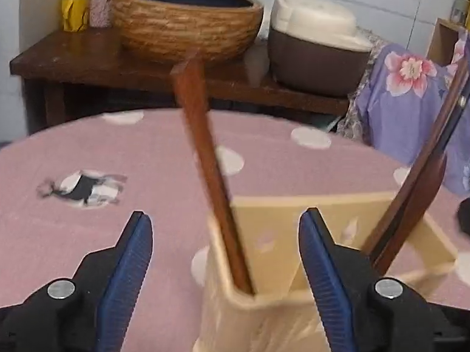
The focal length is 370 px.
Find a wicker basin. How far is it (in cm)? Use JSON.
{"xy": [162, 20], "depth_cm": 76.5}
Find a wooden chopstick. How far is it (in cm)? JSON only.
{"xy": [186, 75], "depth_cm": 16.4}
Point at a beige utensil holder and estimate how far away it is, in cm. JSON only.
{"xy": [260, 346], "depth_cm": 17.5}
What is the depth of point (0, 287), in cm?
27.2
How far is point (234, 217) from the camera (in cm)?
19.6
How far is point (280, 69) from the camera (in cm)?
80.8
